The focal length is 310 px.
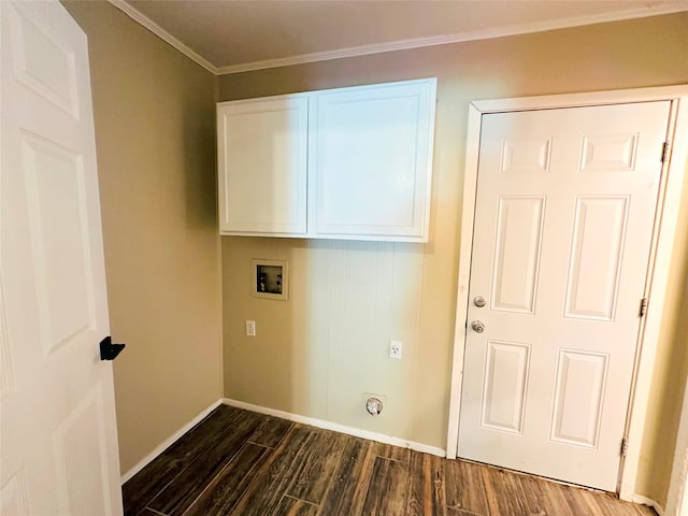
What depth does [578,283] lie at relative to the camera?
1.63 metres

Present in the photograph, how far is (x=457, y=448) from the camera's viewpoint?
189 centimetres

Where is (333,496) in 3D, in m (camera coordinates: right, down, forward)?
(-0.05, 1.25, 1.63)

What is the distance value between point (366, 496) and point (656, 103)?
2396 mm

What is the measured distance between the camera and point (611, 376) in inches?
64.2

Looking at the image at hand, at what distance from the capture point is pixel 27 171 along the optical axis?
79cm

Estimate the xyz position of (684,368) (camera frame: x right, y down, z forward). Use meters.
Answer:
(1.64, 0.53, 1.50)

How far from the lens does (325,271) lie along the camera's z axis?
80.7 inches

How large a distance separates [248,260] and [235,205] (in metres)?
0.49

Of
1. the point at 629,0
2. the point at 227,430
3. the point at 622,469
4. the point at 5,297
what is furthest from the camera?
the point at 227,430

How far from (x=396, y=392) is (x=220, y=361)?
4.39 ft

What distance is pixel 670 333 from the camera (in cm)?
154

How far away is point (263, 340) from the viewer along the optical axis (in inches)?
88.8

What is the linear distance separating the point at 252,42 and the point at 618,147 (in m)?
2.01

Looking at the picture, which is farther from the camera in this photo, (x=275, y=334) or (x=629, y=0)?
(x=275, y=334)

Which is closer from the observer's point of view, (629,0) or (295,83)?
(629,0)

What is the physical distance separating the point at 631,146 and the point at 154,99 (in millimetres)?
2465

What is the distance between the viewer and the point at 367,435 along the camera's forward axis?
6.77ft

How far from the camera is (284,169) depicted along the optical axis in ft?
5.77

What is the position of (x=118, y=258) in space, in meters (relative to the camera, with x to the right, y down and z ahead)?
(-1.15, 0.00, 1.58)

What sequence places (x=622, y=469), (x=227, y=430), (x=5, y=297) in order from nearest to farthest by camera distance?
(x=5, y=297) → (x=622, y=469) → (x=227, y=430)

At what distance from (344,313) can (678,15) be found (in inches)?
86.5

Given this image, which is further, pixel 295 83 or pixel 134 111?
pixel 295 83
